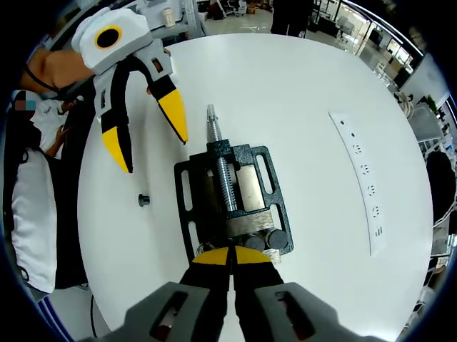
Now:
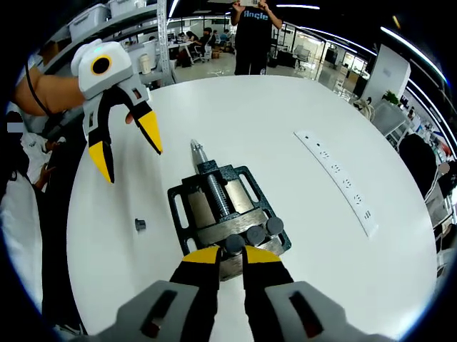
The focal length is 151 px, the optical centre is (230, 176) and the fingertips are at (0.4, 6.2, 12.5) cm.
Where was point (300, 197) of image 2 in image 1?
[319, 195]
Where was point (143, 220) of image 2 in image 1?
[147, 196]
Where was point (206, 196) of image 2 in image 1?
[213, 182]
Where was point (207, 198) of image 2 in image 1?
[214, 184]
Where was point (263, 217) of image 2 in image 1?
[269, 219]
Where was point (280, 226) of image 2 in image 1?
[283, 242]
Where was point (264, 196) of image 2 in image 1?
[279, 188]
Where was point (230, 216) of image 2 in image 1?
[234, 214]
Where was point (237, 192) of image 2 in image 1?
[249, 181]
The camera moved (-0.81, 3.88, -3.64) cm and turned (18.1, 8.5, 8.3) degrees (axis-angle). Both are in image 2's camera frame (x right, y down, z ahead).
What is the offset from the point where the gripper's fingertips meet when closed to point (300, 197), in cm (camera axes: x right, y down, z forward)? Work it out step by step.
In image 1: (319, 195)
Lens distortion: noticeable, but triangulation still works here
Without the rotation = (319, 195) rotated by (-18.1, -8.5, -8.3) degrees = (302, 231)
Shift in y = 231 - 197 = 34 px
Pixels from centre = 231 - 176 = 55 px
Depth = (focal length * move down - pixels from centre * move ahead) / shift = (151 * 3.88 - 55 * (-3.64)) / 34 = (585.88 - (-200.2)) / 34 = 786.08 / 34 = 23.1 cm
Right of the camera: about 11.7 cm
Down from the camera: about 3.5 cm
Offset = (right, down, depth) - fingertips = (11.7, 3.5, 23.1) - (0.4, 6.2, 12.5) = (11.3, -2.7, 10.6) cm
Between the fingers? no
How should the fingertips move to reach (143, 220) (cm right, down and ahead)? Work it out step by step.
In image 1: (147, 196)
Lens distortion: noticeable, but triangulation still works here
Without the rotation = (147, 196) rotated by (-18.1, -8.5, -8.3) degrees = (111, 271)
Shift in y = 271 - 220 = 51 px
Pixels from centre = 271 - 176 = 95 px
Depth = (focal length * move down - pixels from centre * move ahead) / shift = (151 * 3.88 - 95 * (-3.64)) / 51 = (585.88 - (-345.8)) / 51 = 931.68 / 51 = 18.3 cm
Right of the camera: about -12.5 cm
Down from the camera: about 6.4 cm
Offset = (right, down, depth) - fingertips = (-12.5, 6.4, 18.3) - (0.4, 6.2, 12.5) = (-12.9, 0.2, 5.8) cm
Between the fingers? no
